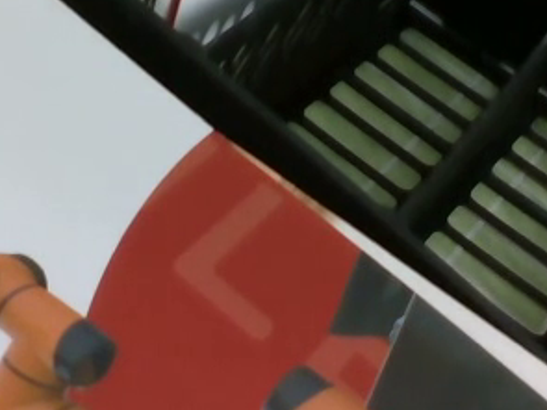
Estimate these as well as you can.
Which is closer to the camera if you compare point column 188, row 28 and point column 134, row 381? -> point column 134, row 381
In this picture, how far from the camera is point column 154, row 56 (centimetres)? -> 34.8 centimeters
Distance of point column 67, row 69 from camera < 70 centimeters? Answer yes or no. -> yes
